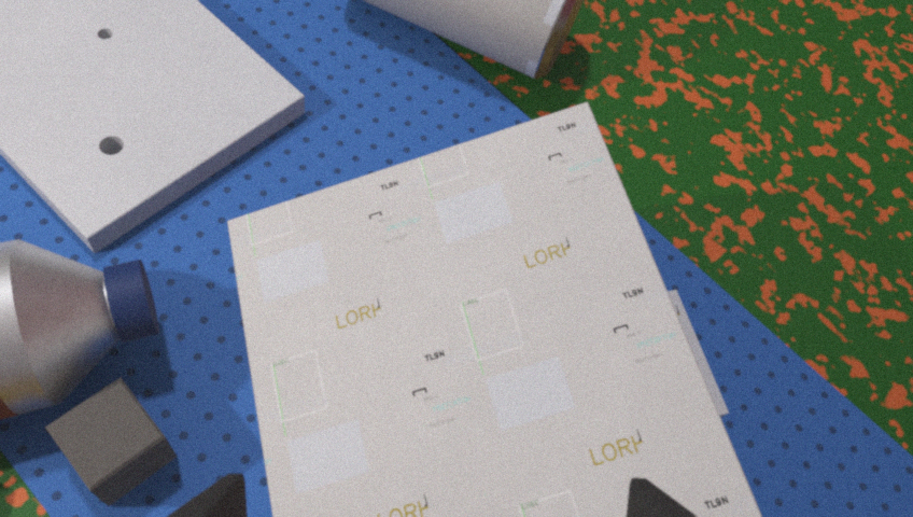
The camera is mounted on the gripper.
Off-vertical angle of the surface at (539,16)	36 deg
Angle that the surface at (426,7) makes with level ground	88 deg
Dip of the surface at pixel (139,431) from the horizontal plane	0 deg
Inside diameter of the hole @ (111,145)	11 mm
